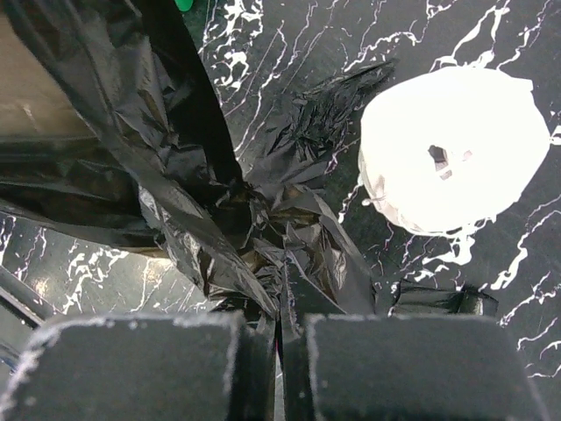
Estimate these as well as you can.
Query: The point at [384, 343] — depth in cm?
Result: 3.3 cm.
Query: is the point at [423, 157] more distant from the lens than the point at [240, 98]
Result: No.
Query: When you look at this picture and think about how far things are from the camera, which would you say is nearer, the point at [200, 36] or the point at [443, 154]?
Result: The point at [443, 154].
